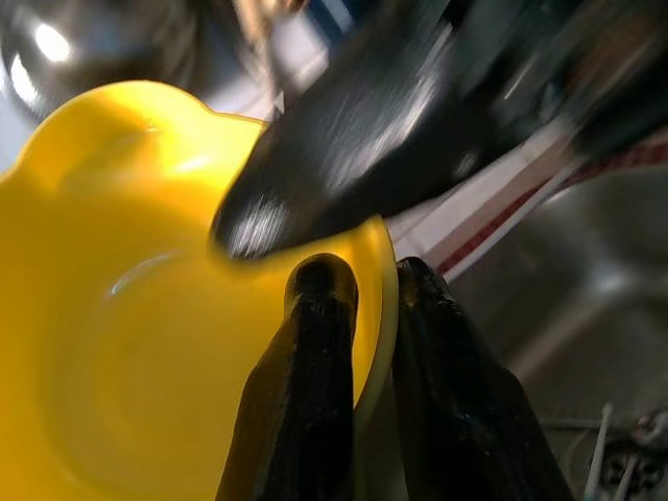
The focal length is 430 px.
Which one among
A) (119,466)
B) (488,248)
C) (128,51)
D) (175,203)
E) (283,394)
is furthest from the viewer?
(488,248)

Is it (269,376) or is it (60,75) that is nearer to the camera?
(269,376)

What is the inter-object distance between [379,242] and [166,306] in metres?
0.093

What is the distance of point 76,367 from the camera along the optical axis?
5.49 inches

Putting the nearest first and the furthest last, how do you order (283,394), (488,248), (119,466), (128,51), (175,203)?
(283,394)
(119,466)
(175,203)
(128,51)
(488,248)

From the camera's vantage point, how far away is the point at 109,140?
0.144 m

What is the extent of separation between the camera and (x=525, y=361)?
1.534 feet

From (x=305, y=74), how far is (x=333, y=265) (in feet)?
1.565

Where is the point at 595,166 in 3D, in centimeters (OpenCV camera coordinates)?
(27.1, -9.0, 42.9)

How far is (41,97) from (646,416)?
2.006 ft

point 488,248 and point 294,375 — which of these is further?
point 488,248

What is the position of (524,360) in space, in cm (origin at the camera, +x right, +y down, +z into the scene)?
(21.3, 12.2, 46.8)

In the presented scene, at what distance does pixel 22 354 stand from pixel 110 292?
0.031 metres

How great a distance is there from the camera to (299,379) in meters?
0.062

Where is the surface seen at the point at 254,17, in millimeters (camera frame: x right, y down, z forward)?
(-64, -186, 328)

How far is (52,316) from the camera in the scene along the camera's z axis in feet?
0.462

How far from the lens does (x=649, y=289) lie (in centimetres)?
43.3

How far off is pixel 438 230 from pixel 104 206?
0.455m

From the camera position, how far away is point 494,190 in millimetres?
557

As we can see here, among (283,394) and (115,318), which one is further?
(115,318)

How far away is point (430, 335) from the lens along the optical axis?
0.070 meters

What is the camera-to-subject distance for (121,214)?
0.490 ft

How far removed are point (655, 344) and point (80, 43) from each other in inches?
23.27
